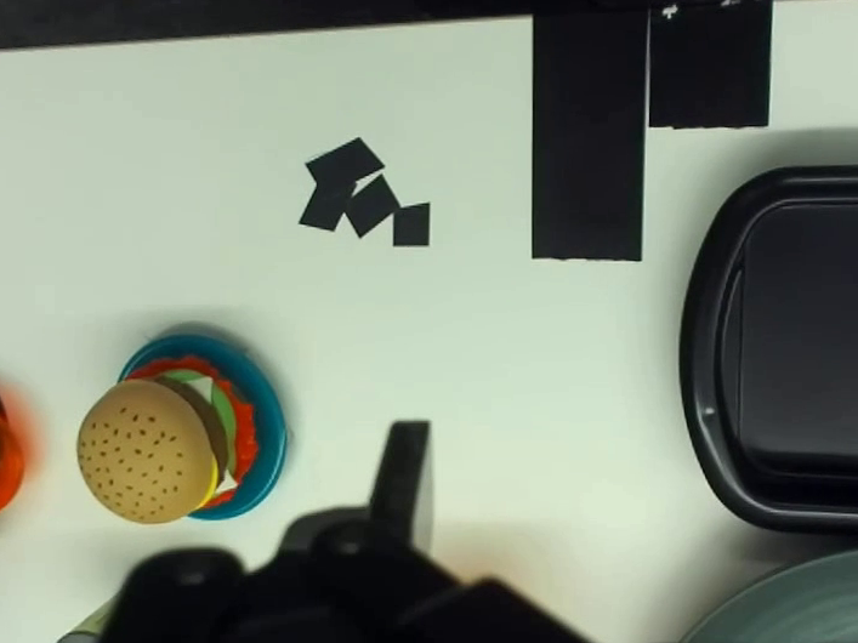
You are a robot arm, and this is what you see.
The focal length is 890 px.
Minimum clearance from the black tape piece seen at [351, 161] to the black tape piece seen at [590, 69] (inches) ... 3
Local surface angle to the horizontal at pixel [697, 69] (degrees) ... 0
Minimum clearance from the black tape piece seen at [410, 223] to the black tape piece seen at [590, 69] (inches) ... 2
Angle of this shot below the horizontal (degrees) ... 70
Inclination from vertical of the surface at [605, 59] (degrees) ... 90
